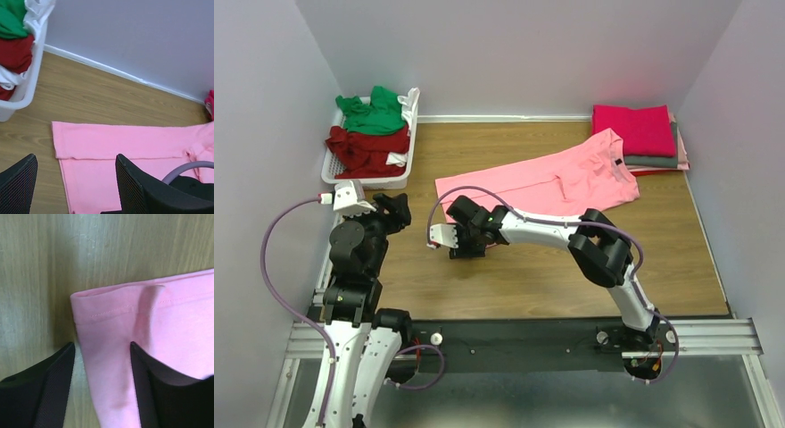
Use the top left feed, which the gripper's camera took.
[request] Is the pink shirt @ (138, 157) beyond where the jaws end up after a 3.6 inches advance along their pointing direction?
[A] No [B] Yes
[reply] B
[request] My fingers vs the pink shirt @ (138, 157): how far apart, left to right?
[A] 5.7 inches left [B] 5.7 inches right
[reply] B
